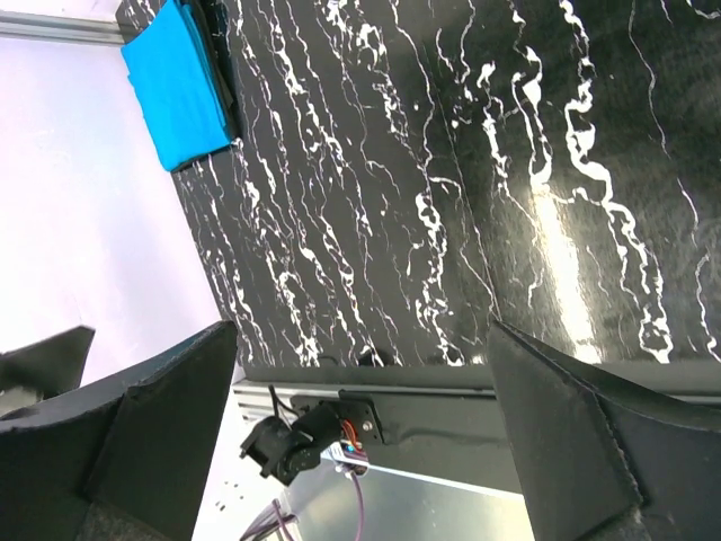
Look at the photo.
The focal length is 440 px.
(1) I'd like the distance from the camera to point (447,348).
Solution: 52.3cm.
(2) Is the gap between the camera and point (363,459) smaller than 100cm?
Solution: Yep.
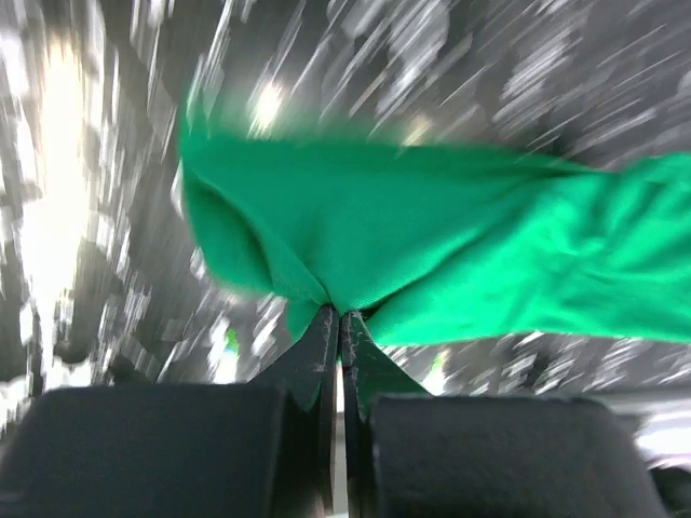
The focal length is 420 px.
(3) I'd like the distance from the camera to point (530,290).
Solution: 33.1cm.
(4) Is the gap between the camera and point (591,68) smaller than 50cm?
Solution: Yep.
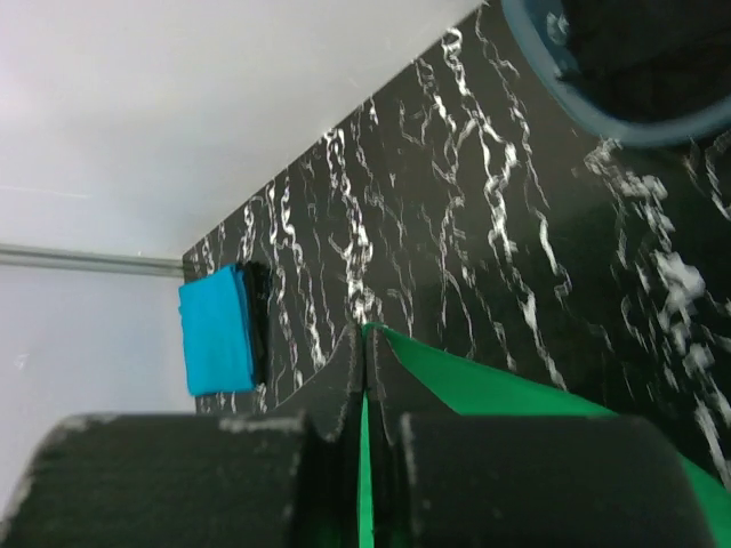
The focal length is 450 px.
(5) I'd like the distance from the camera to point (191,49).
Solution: 47.4cm.
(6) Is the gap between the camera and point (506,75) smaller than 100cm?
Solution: Yep.
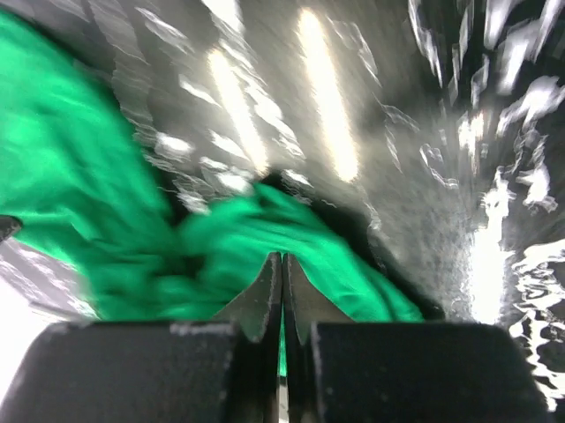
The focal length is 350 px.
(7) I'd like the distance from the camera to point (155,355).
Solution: 3.2cm.
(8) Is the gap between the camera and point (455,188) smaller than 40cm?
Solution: Yep.
